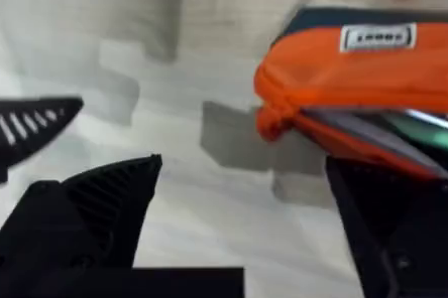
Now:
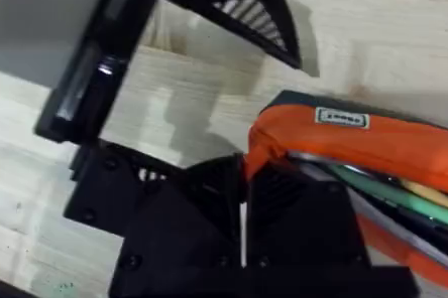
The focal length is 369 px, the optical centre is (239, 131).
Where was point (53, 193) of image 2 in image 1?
[65, 164]
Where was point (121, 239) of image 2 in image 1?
hidden
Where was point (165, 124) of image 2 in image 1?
[163, 73]
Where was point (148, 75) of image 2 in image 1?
[131, 14]
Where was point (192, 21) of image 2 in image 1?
out of view
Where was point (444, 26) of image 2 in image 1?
out of view
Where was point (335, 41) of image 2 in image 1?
out of view
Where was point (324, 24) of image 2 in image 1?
out of view
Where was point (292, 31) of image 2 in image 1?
out of view
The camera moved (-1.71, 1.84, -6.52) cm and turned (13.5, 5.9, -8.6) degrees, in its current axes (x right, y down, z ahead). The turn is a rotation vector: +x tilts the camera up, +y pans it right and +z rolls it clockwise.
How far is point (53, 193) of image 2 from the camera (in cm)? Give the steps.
Match in image 1: (65, 164)
Lens distortion: small
With the camera's turn undone = (65, 164) rotated by (-13.5, -5.9, 8.6) degrees = (-3, 227)
Shift in x = -3 - 53 = -56 px
Pixels from centre = -3 - 239 = -242 px
Depth = (focal length * move right - pixels from centre * move ahead) / shift = (369 * (-1.71) - (-242) * (-6.52)) / (-56) = (-630.99 - 1577.84) / (-56) = -2208.83 / (-56) = 39.4 cm
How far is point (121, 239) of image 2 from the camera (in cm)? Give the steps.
Match in image 1: hidden, so can't triangulate
Depth by eye: about 37.0 cm
